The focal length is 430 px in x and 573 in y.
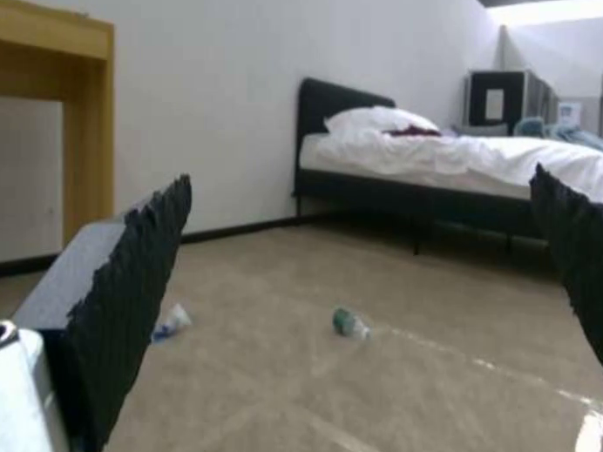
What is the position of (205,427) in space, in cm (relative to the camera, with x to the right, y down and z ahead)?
(-21.8, 34.6, 101.2)

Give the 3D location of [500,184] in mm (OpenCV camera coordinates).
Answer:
(1068, -168, 2193)

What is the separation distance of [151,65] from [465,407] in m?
1.939

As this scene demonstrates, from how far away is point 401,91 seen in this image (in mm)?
4254

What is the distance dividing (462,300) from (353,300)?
493mm

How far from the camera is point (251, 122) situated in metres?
2.794

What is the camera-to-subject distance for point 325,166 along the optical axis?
2.943 m

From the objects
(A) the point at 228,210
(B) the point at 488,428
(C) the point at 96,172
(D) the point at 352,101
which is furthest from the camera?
(D) the point at 352,101

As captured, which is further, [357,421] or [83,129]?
[83,129]

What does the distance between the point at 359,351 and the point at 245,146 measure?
1.641 meters

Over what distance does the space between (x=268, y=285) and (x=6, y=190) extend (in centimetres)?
112.8

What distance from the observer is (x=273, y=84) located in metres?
2.913

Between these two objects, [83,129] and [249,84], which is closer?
[83,129]

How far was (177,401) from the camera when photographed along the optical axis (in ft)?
3.612

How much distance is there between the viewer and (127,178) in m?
2.212

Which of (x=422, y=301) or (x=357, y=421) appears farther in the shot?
(x=422, y=301)

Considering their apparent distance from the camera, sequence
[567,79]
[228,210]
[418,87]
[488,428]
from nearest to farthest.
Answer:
[488,428], [228,210], [418,87], [567,79]

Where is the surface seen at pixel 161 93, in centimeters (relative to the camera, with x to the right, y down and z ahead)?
(-74.7, -53.8, 230.7)

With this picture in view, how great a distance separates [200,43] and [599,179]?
217.0 centimetres

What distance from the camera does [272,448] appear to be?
37.68 inches

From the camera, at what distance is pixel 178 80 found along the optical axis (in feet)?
7.777

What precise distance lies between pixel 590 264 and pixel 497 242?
3125 millimetres

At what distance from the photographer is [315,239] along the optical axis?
2801 millimetres
